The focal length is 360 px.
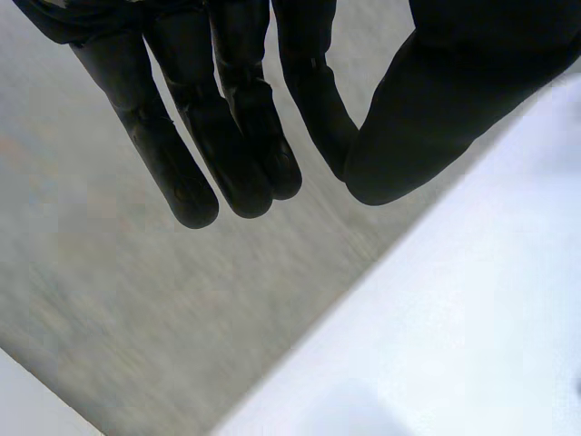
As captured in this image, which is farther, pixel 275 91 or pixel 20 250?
pixel 275 91

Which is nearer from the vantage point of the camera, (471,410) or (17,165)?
(471,410)

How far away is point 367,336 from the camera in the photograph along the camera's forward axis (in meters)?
0.578

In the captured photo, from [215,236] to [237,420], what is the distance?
337 millimetres

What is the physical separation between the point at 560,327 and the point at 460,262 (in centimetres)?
20.0

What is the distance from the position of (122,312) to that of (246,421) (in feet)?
0.952

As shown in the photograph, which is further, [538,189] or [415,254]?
[415,254]

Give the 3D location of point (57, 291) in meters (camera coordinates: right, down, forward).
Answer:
(-0.389, 0.117, 0.589)

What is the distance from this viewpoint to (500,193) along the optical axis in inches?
25.32

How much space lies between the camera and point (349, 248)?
738 mm

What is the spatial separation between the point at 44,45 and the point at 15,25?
45 mm

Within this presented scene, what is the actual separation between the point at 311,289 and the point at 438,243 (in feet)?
0.838

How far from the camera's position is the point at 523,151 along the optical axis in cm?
70.9

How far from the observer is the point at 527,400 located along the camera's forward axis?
33.6 cm

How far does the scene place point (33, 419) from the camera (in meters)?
0.503

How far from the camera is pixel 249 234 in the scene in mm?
677

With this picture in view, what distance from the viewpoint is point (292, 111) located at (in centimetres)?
69.6

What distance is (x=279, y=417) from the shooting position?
56.7 cm

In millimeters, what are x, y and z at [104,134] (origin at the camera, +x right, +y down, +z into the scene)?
(-317, -147, 602)

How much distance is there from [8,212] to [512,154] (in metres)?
0.931

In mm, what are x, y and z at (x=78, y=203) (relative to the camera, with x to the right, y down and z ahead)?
(-357, -30, 594)
